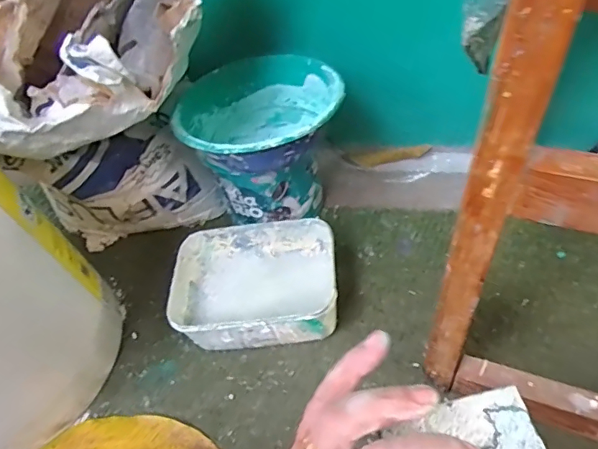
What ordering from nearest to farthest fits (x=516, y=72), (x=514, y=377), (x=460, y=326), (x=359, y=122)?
(x=516, y=72), (x=460, y=326), (x=514, y=377), (x=359, y=122)

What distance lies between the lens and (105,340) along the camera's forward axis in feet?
2.117

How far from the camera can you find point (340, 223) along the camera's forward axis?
73.3cm

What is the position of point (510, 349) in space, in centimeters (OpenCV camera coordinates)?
(25.1, 14.8, 56.6)

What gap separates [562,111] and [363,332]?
0.420m

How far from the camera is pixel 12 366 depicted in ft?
1.726

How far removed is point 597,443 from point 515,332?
0.137 metres

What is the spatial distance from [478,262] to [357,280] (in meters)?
0.306

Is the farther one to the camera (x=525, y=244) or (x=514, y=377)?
(x=525, y=244)

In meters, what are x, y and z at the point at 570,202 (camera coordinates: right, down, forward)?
(0.168, -0.013, 0.288)

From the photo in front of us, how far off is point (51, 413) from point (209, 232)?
0.268 m

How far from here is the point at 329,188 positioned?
79.4 centimetres

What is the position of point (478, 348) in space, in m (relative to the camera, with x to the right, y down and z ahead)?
(0.216, 0.148, 0.574)

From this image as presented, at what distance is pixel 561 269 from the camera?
611 mm

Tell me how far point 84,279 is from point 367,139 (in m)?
0.493

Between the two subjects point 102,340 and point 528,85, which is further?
point 102,340

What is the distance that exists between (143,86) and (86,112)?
0.227 ft

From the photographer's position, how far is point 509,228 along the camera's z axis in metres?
0.664

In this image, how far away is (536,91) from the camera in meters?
0.245

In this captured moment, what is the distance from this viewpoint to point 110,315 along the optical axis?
0.672m

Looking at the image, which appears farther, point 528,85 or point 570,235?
point 570,235

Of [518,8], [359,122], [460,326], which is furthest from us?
[359,122]

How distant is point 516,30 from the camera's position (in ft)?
0.749
